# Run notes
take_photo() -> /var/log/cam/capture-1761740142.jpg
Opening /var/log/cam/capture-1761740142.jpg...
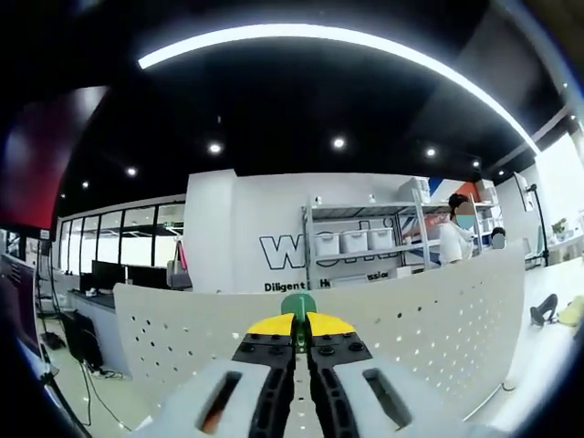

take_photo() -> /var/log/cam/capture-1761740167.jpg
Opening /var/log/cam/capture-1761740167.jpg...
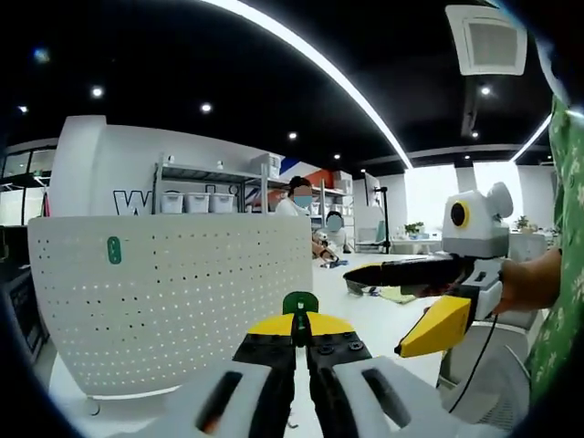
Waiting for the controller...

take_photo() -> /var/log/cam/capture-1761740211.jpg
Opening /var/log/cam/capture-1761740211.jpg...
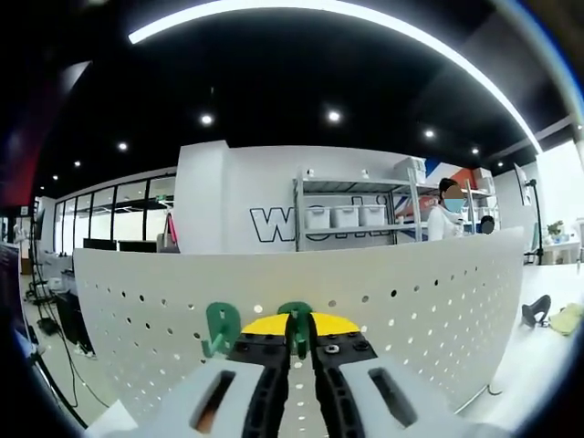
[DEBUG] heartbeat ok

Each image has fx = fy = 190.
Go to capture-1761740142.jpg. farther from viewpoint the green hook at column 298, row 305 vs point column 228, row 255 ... Point column 228, row 255
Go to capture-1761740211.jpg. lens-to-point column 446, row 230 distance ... 112 cm
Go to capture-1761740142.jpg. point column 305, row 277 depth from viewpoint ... 254 cm
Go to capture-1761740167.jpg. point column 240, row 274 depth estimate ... 39 cm
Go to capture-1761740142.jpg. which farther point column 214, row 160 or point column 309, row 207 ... Point column 214, row 160
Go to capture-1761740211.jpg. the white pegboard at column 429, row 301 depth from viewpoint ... 13 cm
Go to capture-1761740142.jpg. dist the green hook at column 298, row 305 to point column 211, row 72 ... 240 cm
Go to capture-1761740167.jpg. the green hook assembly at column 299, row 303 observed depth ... 12 cm
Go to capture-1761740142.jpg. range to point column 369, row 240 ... 214 cm
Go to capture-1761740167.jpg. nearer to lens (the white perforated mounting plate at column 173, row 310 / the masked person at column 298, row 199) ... The white perforated mounting plate
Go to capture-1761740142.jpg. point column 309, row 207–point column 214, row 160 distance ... 192 cm
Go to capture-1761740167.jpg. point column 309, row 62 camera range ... 179 cm
